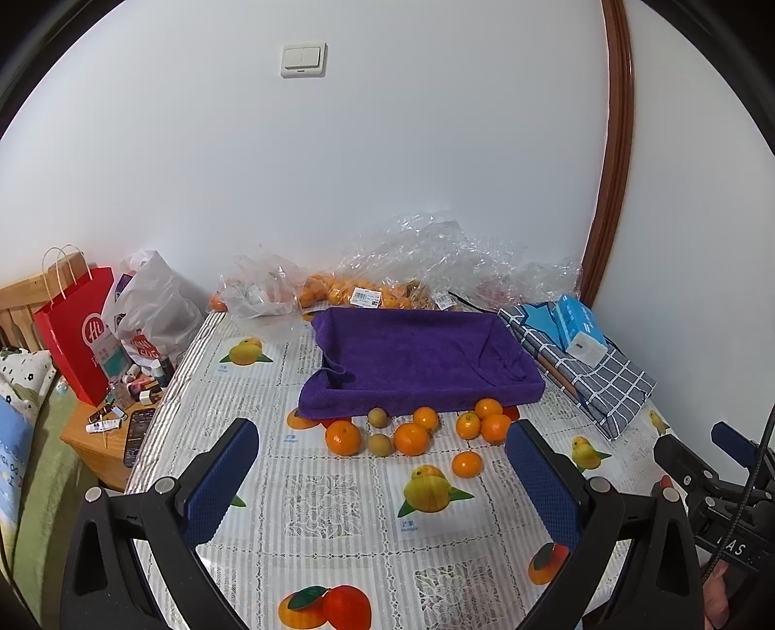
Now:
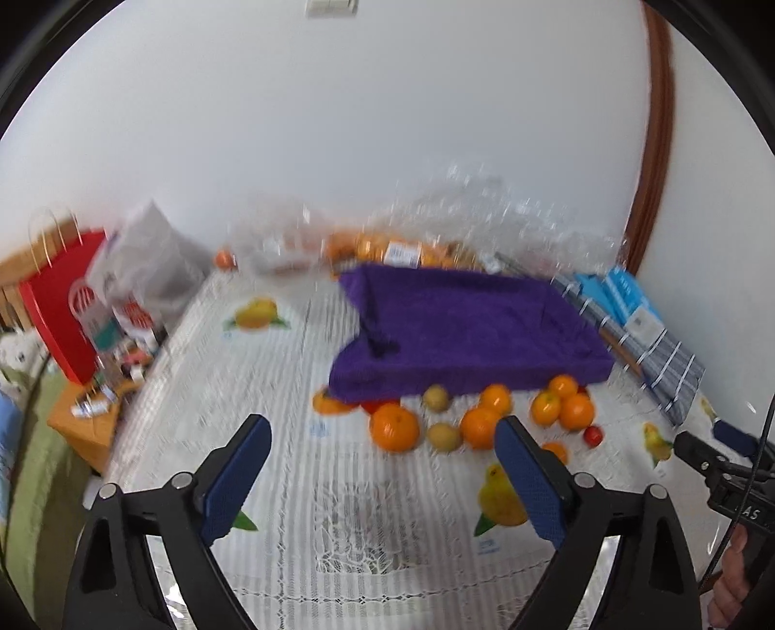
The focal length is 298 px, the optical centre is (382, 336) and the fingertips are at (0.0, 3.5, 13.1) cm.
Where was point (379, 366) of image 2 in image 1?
[336, 393]
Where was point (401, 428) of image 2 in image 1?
[346, 438]
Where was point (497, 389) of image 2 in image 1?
[425, 411]
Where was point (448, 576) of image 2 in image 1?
[377, 544]
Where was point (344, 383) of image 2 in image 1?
[309, 406]
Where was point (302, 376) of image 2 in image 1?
[279, 400]
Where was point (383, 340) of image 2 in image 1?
[340, 372]
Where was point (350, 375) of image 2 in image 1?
[313, 400]
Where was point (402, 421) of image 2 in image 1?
[347, 433]
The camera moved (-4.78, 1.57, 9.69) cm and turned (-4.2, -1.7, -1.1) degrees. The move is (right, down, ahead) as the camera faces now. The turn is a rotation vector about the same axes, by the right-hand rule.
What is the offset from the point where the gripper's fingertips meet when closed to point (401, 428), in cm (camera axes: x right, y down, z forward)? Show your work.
In image 1: (346, 438)
Lens distortion: too large to triangulate
Depth: about 22.5 cm
Right of the camera: about 1.5 cm
Down from the camera: about 7.2 cm
From the fingertips = (right, down, depth) - fingertips = (1.5, 7.2, 22.5) - (0.0, 3.5, 13.1) = (1.5, 3.7, 9.4) cm
Would closing now pinch that exact spot? no
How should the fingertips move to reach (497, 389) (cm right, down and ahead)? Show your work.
In image 1: (425, 411)
Lens distortion: too large to triangulate
Depth: about 26.6 cm
Right of the camera: about 10.9 cm
Down from the camera: about 5.1 cm
From the fingertips = (right, down, depth) - fingertips = (10.9, 5.1, 26.6) - (0.0, 3.5, 13.1) = (10.9, 1.6, 13.5) cm
Would closing now pinch that exact spot? no
